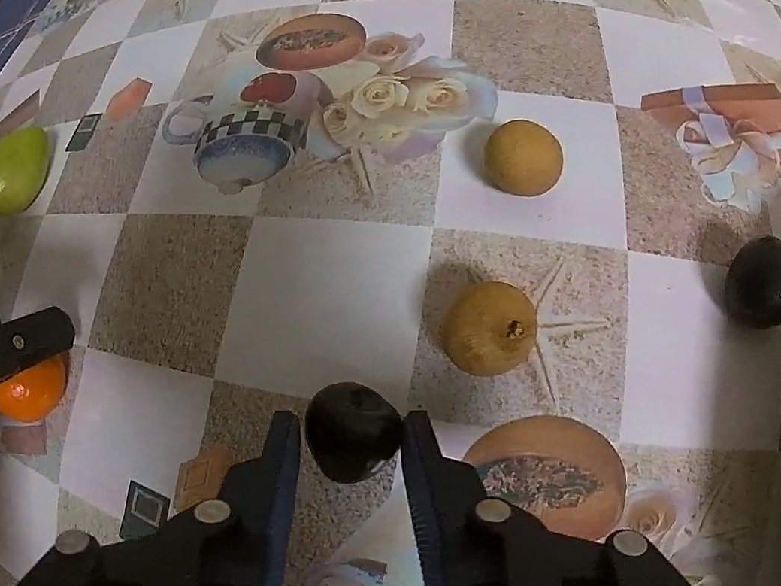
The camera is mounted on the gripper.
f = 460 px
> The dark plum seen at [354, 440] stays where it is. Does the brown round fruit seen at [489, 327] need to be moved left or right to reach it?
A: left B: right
A
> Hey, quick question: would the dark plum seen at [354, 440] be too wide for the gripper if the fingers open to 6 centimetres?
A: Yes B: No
B
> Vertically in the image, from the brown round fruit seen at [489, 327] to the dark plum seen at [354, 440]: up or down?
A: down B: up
A
